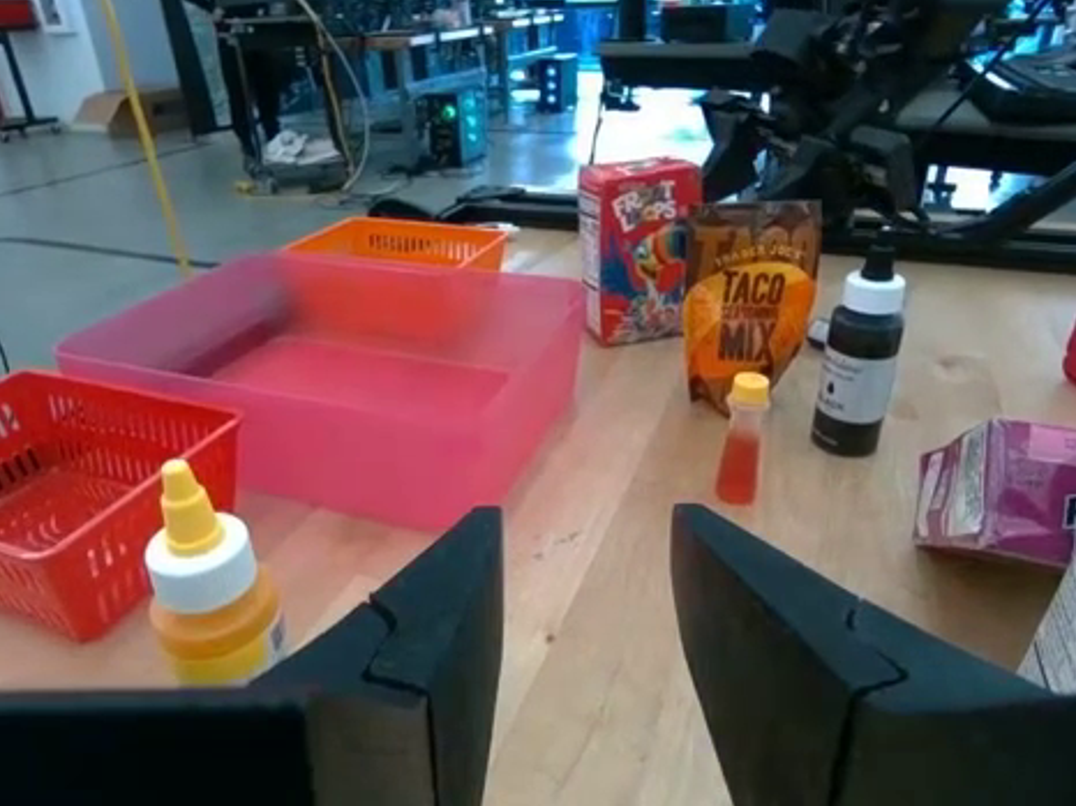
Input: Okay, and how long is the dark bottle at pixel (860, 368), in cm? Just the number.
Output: 10.8
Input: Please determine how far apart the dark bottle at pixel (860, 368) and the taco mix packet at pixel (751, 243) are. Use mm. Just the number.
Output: 88
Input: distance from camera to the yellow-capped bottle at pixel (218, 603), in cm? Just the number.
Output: 19.9
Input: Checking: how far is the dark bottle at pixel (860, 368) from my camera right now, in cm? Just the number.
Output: 37.6
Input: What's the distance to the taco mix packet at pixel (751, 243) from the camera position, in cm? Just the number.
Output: 40.7
